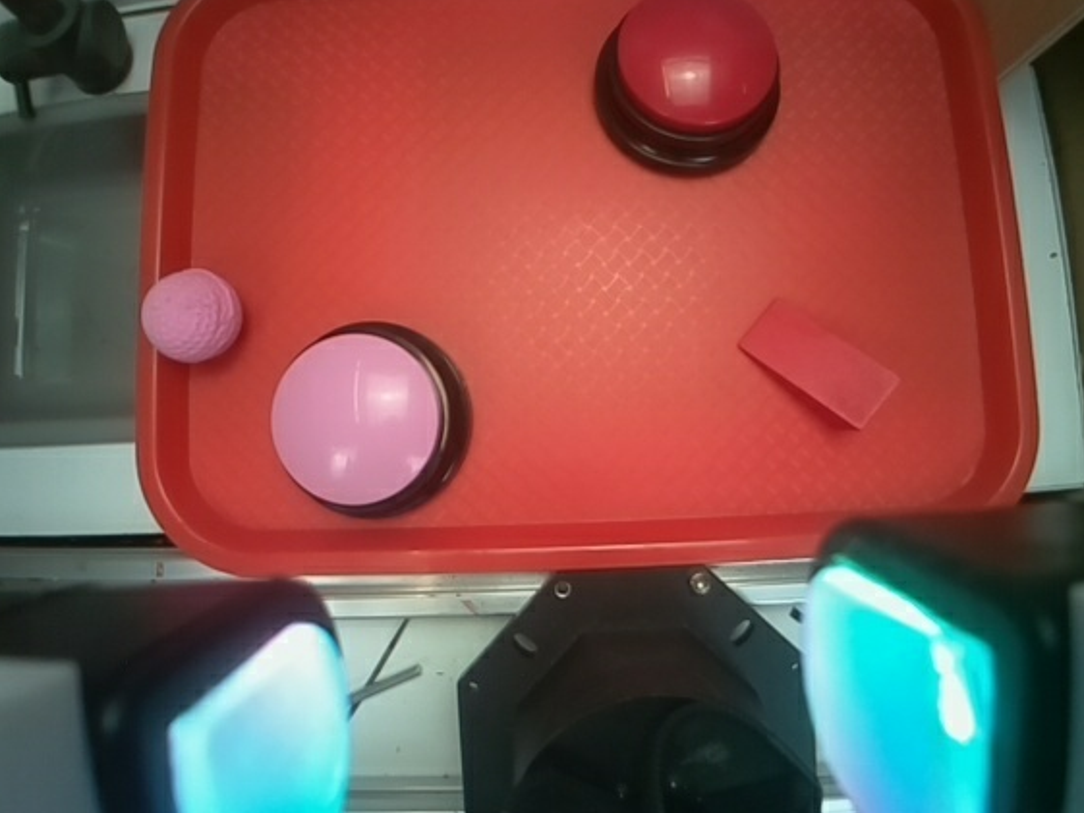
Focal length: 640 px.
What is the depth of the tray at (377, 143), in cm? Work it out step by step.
Physical size ~ 47.1 cm
Opposite edges: (142, 266), (1015, 235)
Size in the image = sqrt((1015 - 142)**2 + (266 - 235)**2) = 874 px
Distance = focal length * physical size / size in the image = 640 * 47.1 / 874 = 34.5 cm
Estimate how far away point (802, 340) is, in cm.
32.8
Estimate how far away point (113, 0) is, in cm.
36.5
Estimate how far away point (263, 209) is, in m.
0.345
